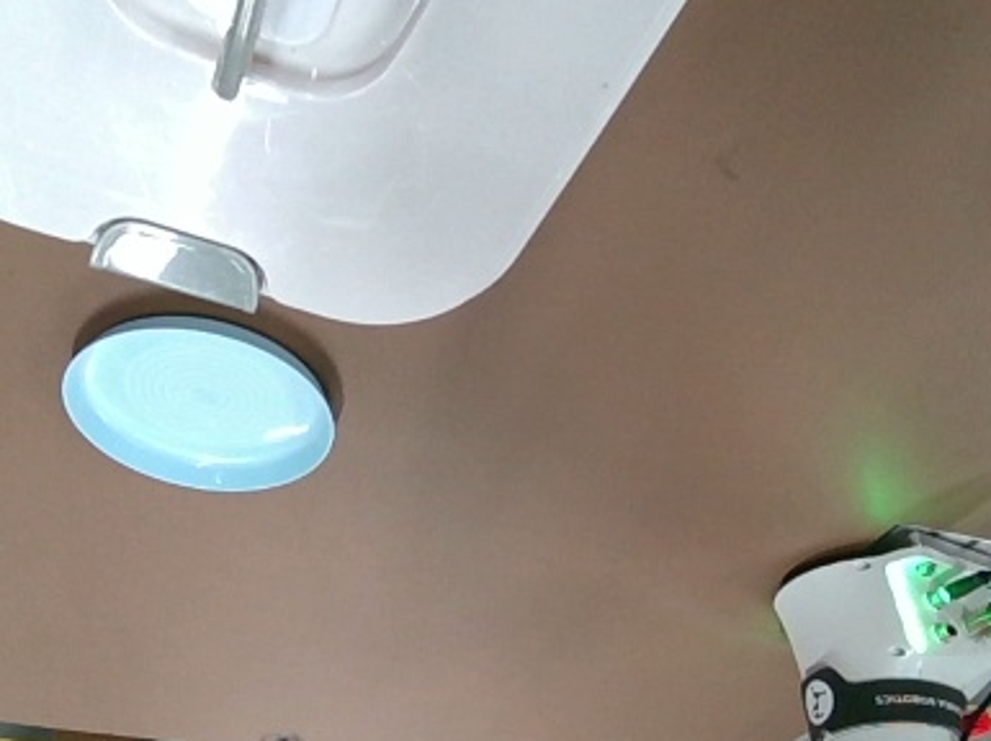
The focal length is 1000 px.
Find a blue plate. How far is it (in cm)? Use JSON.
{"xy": [199, 402], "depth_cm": 71.3}
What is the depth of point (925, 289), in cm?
60.3
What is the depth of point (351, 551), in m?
0.897
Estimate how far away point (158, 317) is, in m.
0.641
